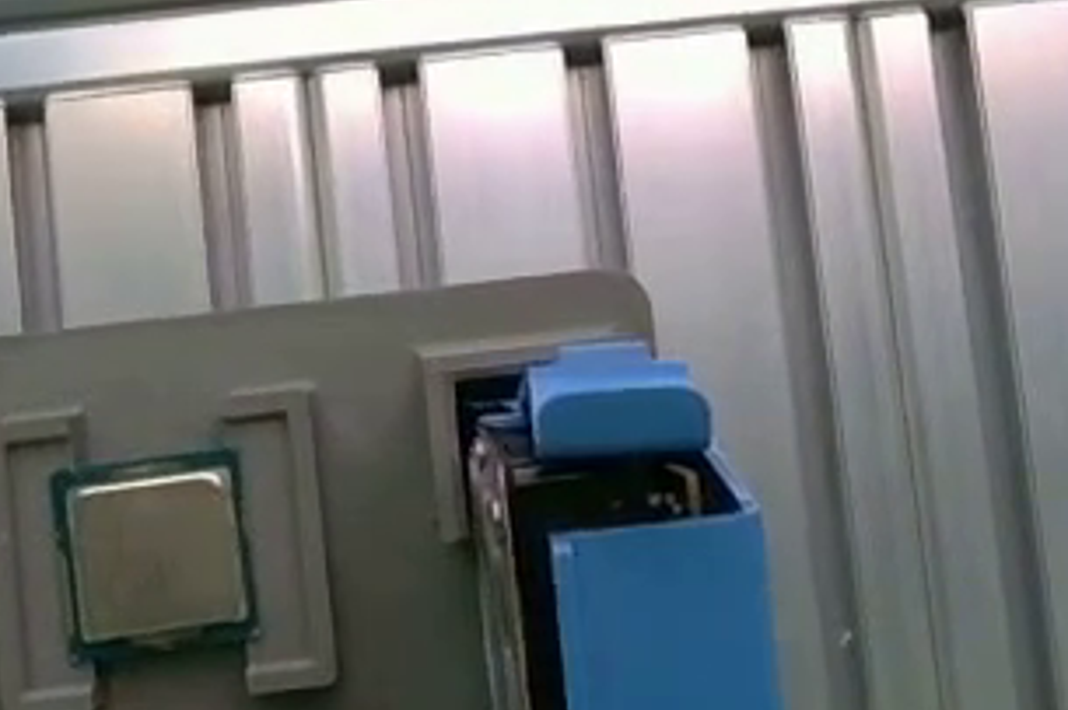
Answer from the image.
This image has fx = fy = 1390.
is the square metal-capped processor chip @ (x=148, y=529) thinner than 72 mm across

yes

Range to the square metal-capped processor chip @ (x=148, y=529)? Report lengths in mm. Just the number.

266

